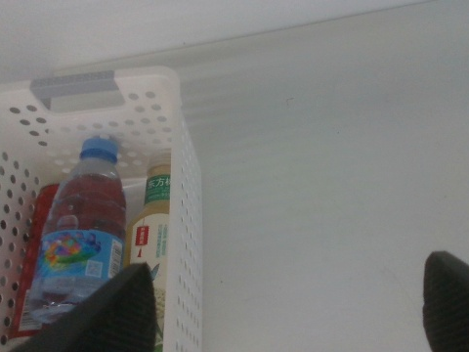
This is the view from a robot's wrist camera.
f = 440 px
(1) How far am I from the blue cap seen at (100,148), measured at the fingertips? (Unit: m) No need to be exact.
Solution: 0.36 metres
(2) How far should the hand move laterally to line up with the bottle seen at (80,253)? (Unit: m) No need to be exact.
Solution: Left: 0.16 metres
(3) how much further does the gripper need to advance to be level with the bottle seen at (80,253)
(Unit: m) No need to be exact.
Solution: 0.20 metres
